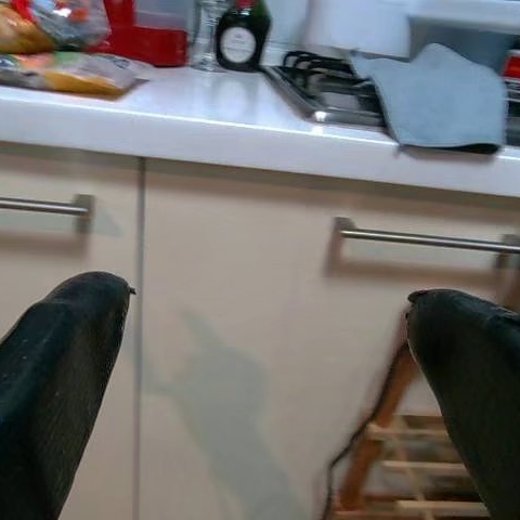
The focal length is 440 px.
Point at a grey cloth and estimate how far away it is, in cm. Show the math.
Position in the image: (442, 100)
Opposite edges: (378, 91), (505, 100)
Apparent size = sqrt((505 - 378)^2 + (100 - 91)^2) = 127 px
Real size: about 11.4 cm
Distance = focal length * real size / apparent size = 440 * 11.4 / 127 = 39.5 cm
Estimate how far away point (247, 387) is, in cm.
53.0
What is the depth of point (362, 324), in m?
0.487
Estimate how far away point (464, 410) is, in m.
0.082
